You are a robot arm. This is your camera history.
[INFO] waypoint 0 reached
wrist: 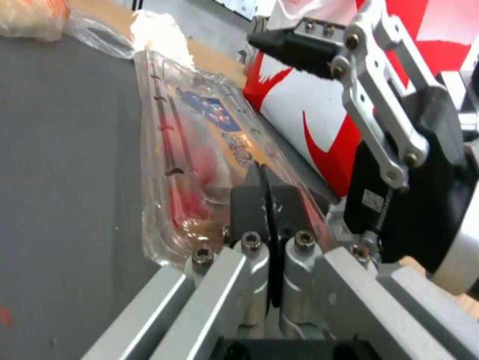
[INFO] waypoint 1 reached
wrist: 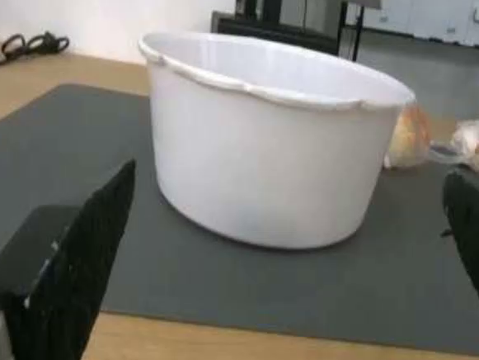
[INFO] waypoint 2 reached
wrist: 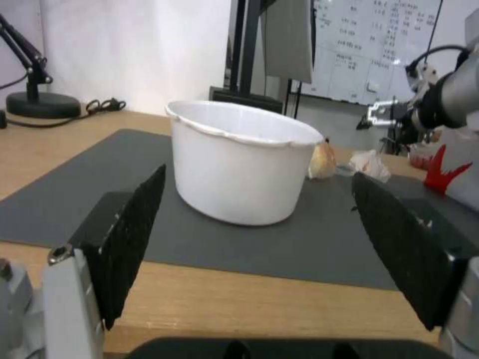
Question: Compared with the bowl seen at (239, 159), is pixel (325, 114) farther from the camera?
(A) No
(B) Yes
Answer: B

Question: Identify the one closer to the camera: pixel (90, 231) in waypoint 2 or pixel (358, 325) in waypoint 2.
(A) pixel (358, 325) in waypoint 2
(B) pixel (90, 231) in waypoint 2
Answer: B

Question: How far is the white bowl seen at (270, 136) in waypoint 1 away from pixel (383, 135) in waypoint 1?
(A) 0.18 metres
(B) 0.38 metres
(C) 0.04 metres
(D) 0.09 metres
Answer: D

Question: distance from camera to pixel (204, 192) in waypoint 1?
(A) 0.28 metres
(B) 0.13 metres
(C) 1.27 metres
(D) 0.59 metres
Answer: A

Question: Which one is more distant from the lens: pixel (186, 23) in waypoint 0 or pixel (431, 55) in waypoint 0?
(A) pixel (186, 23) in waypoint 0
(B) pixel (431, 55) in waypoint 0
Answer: A

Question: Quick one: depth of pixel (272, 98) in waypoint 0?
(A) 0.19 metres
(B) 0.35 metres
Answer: B

